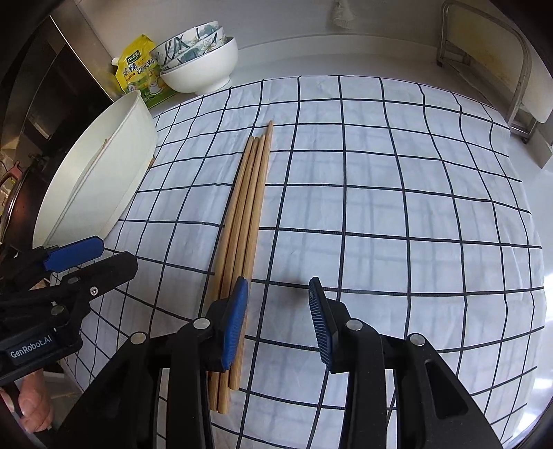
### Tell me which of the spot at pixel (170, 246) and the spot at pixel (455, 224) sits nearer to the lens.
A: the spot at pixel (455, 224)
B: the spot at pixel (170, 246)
A

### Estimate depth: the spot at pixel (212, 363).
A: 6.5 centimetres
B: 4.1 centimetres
A

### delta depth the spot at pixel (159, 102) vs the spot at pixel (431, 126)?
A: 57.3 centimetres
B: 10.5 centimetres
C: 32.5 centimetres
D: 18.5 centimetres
D

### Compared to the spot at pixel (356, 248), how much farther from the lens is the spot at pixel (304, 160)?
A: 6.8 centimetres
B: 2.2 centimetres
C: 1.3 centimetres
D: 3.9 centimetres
D

